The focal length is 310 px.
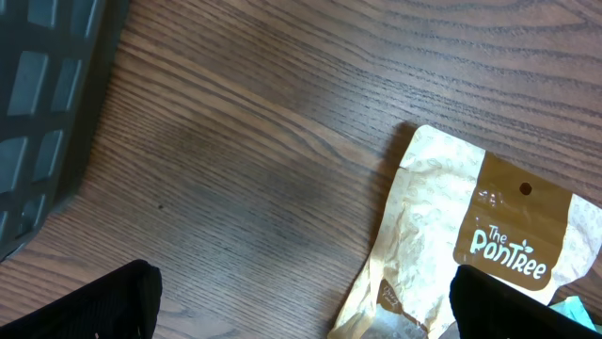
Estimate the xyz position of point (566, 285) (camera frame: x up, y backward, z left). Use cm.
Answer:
(-8.2, -21.4, -18.7)

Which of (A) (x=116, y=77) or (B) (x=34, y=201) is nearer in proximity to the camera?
(B) (x=34, y=201)

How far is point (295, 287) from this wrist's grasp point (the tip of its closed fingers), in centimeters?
13.6

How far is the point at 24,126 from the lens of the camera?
138mm

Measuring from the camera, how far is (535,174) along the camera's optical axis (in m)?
0.199

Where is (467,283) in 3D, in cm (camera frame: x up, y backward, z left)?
(-3.3, -8.7, -4.7)

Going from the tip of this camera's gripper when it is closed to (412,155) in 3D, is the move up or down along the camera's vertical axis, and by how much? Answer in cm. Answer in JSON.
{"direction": "up", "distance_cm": 4.2}

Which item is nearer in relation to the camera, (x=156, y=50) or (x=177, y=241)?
(x=156, y=50)

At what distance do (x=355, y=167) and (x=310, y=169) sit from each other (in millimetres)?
29

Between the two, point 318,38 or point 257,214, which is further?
point 257,214

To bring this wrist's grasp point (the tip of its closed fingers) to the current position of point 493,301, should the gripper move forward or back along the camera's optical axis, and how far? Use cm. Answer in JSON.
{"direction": "back", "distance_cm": 2.0}

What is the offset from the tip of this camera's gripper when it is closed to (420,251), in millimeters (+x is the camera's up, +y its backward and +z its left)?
(-13, -78, -69)

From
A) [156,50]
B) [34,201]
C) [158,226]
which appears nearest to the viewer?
[34,201]

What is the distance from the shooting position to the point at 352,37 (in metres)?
0.186

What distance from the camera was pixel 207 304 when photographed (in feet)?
0.746

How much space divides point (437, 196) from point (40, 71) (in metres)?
0.207

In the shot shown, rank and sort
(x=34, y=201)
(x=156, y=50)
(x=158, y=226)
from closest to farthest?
(x=34, y=201)
(x=156, y=50)
(x=158, y=226)

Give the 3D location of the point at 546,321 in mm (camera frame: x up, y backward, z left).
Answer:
(-31, -61, -50)

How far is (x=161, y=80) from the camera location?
19.5 cm

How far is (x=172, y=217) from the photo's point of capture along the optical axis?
21.4 centimetres

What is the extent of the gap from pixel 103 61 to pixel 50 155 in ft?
0.210

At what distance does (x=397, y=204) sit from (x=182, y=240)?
15.0cm

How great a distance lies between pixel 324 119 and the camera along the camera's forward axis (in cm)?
19.7

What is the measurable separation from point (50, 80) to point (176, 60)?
68 millimetres

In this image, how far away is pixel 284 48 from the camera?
189mm

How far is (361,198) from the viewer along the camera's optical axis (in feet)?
0.677

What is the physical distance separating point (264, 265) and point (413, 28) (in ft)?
0.602
